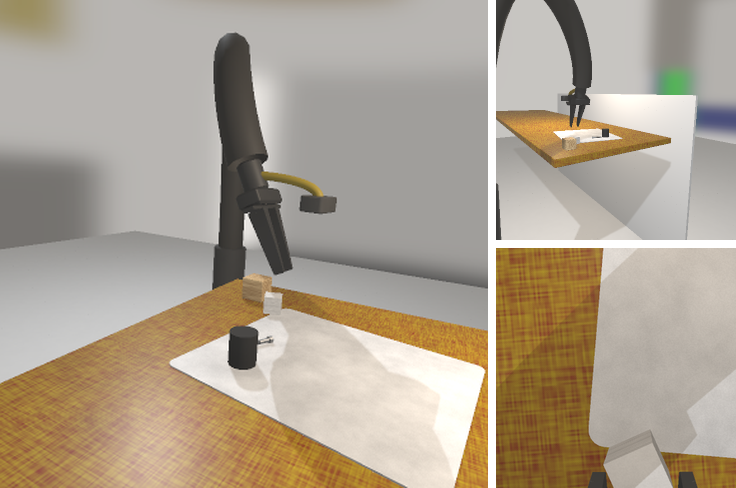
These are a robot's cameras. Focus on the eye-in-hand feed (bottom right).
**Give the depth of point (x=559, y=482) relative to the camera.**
17.6 cm

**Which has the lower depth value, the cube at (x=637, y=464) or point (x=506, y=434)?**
the cube at (x=637, y=464)

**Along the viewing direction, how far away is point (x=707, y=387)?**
16.5 cm

